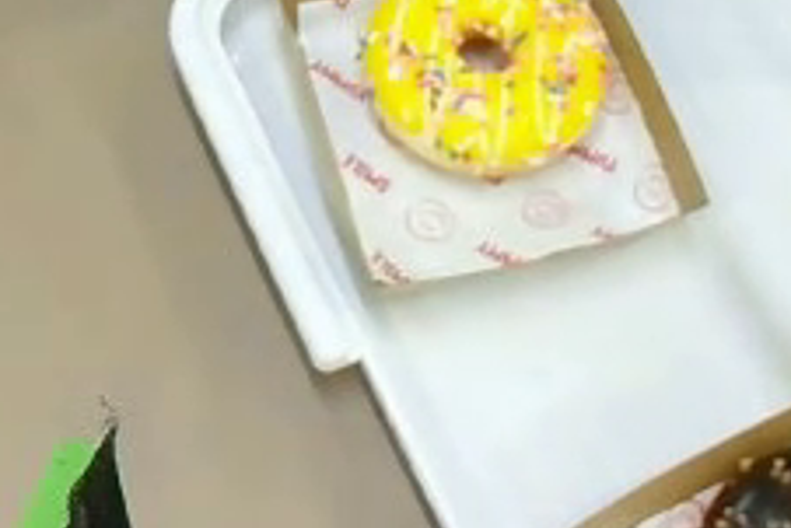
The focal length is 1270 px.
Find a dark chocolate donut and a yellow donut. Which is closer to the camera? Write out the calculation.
Dark chocolate donut: pixel (761, 526), depth ~ 38.3 cm
Yellow donut: pixel (488, 61), depth ~ 48.0 cm
Compare the depths: 38.3 < 48.0
Closer: dark chocolate donut
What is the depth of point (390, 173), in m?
0.47
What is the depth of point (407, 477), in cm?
41.9
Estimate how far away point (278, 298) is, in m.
0.45
